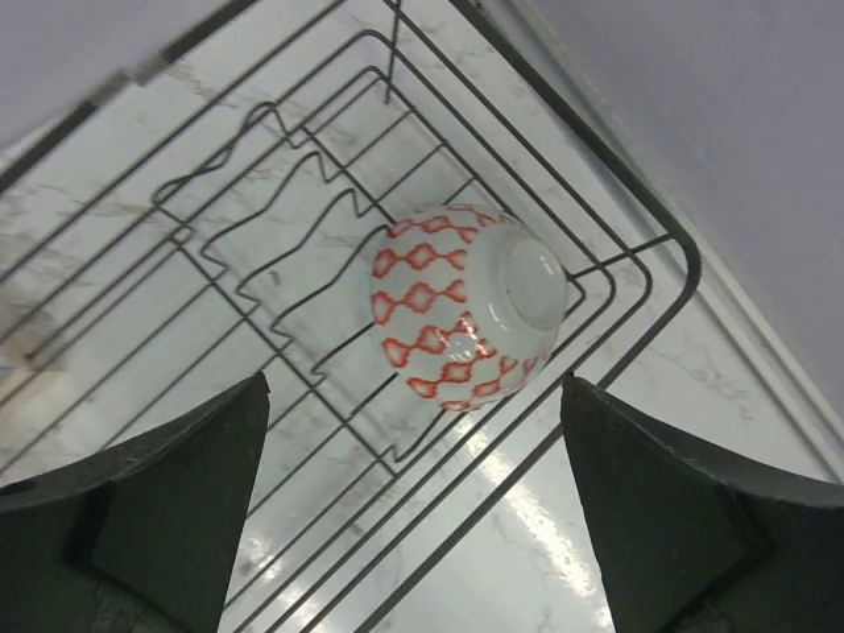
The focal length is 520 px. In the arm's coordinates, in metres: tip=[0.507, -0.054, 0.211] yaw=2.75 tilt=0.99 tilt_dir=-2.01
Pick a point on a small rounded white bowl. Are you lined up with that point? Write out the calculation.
Small rounded white bowl: at (470, 293)
Going straight down, the gripper lands at: (393, 386)
Gap right in the image: about 0.032 m
Gap up in the image: about 0.043 m
Image right, in the arm's axes = (cos(yaw), sin(yaw)) = (cos(2.75), sin(2.75)) = (-0.924, 0.382)
Image up, in the arm's axes = (-sin(yaw), cos(yaw)) = (-0.382, -0.924)
Move = gap right * image right + gap up * image up = 0.032 * (-0.924, 0.382) + 0.043 * (-0.382, -0.924) = (-0.046, -0.028) m
New position = tip + move = (0.507, -0.054) + (-0.046, -0.028) = (0.461, -0.082) m
Distance to move = sqrt((-0.046)^2 + (-0.028)^2) = 0.054 m
Lined up (within 0.02 m)? 0.054 >= 0.02, so no
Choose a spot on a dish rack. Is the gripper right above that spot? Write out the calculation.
Dish rack: at (206, 257)
Going straight down, the gripper lands at: (393, 386)
Gap right in the image: about -0.125 m
Gap up in the image: about 0.085 m
Image right, in the arm's axes = (cos(yaw), sin(yaw)) = (cos(2.75), sin(2.75)) = (-0.924, 0.382)
Image up, in the arm's axes = (-sin(yaw), cos(yaw)) = (-0.382, -0.924)
Move = gap right * image right + gap up * image up = -0.125 * (-0.924, 0.382) + 0.085 * (-0.382, -0.924) = (0.083, -0.126) m
New position = tip + move = (0.507, -0.054) + (0.083, -0.126) = (0.590, -0.180) m
Distance to move = sqrt(0.083^2 + (-0.126)^2) = 0.151 m
Lined up (within 0.02 m)? 0.151 >= 0.02, so no
